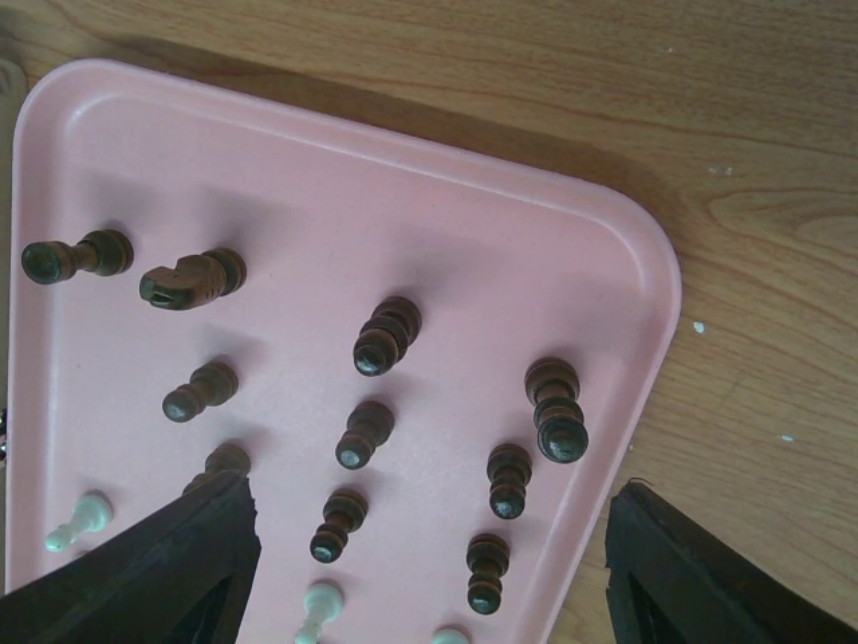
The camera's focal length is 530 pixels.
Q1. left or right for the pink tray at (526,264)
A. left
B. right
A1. B. right

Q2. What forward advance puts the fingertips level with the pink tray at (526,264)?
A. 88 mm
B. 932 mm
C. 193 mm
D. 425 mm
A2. A. 88 mm

